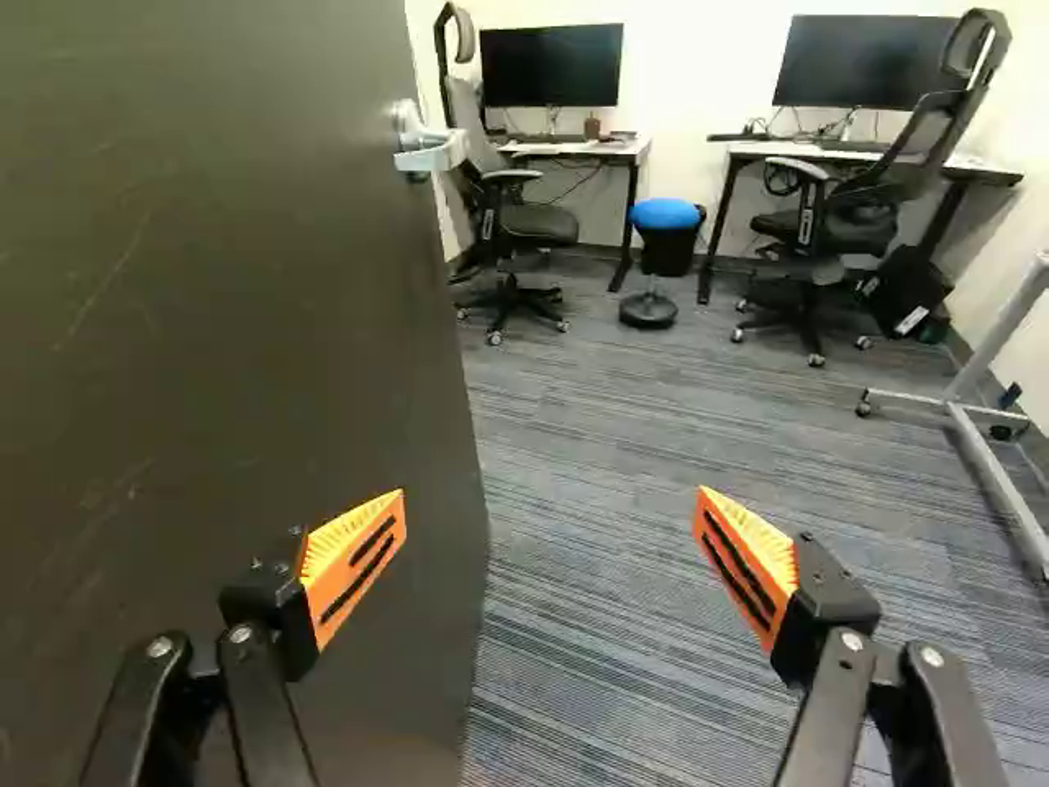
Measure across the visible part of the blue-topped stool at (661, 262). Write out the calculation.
Physical size ≈ 61.5 cm
Endpoints: (654, 329), (669, 198)
Size in pixels = √((669 - 654)² + (329 - 198)²) = 132 px
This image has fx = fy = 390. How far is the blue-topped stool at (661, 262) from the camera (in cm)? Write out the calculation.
Depth = focal length × physical size / size in pixels = 390 × 61.5 / 132 = 181.7 cm
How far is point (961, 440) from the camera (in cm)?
142.3
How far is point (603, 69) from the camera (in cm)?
209.9
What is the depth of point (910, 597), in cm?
100.9
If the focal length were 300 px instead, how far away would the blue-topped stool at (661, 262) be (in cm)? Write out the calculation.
Depth = focal length × physical size / size in pixels = 300 × 61.5 / 132 = 139.8 cm
